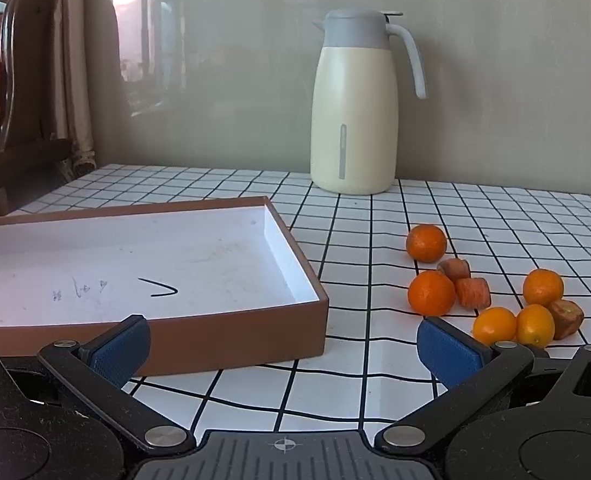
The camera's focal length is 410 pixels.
Distance between the spot at (539, 3) and the spot at (395, 43) please
1) 0.198 meters 2) 0.295 meters 3) 0.439 meters 4) 0.133 meters
2
How far into the scene is the spot at (377, 82), counting from the camera?
1) 0.536 meters 2) 1.156 meters
1
Guess how far the spot at (114, 43) is from the lens.
1) 0.491 meters 2) 0.699 meters 3) 0.345 meters
2
If you stretched a string from the spot at (433, 284) straight to the spot at (114, 43), how long would it be?
1) 2.477 meters 2) 0.752 meters 3) 1.365 meters
2
Taking depth into account, what's the distance between the spot at (57, 360) and the spot at (377, 82)?
1) 0.775 meters 2) 0.387 meters 3) 0.548 meters 4) 1.097 meters
3
Quick one: depth of the spot at (497, 60)?
1) 0.177 meters 2) 0.324 meters 3) 1.080 meters 4) 0.592 meters
4
